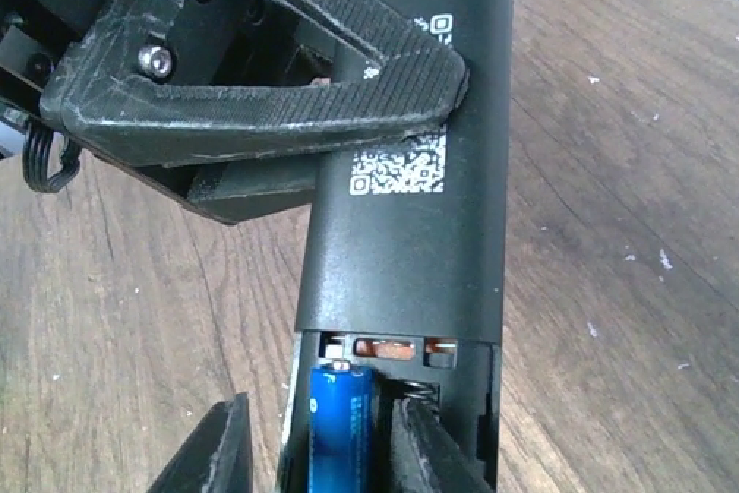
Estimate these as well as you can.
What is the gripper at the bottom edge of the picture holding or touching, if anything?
Its jaws are on either side of a blue battery in an open compartment, but it isn't clear whether they touch anything.
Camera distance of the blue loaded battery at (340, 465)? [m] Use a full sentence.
Looking through the camera, the blue loaded battery at (340, 465) is about 0.093 metres away.
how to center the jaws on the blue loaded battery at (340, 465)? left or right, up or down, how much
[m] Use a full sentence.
Aiming the tool tip at the blue loaded battery at (340, 465) without moving forward requires 0.001 metres left and 0.003 metres down.
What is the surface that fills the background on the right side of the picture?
A brown wood-grain surface
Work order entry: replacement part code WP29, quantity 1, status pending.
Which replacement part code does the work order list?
WP29
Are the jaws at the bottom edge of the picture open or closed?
Open
